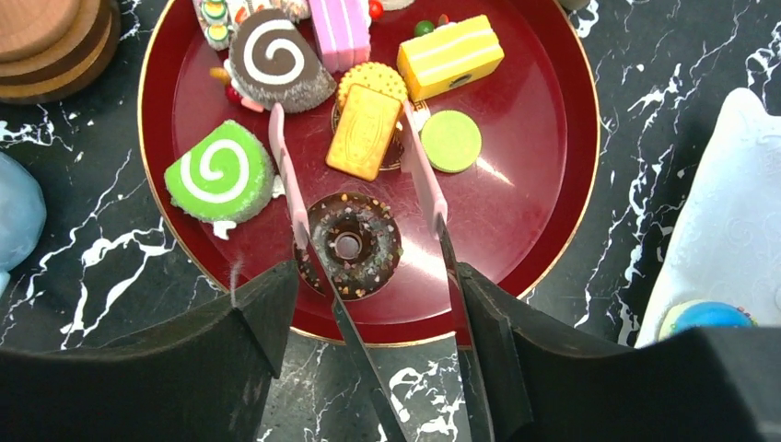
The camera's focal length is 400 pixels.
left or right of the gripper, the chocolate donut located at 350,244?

Left.

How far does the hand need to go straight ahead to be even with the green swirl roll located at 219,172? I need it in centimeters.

Approximately 9.0 cm.

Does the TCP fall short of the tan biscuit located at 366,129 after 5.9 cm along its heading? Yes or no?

Yes.

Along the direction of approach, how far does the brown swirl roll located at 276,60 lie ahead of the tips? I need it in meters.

Approximately 0.146 m.

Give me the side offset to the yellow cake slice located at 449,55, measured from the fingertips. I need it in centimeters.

4.9 cm to the right.

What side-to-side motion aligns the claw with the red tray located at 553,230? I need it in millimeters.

123 mm to the right.

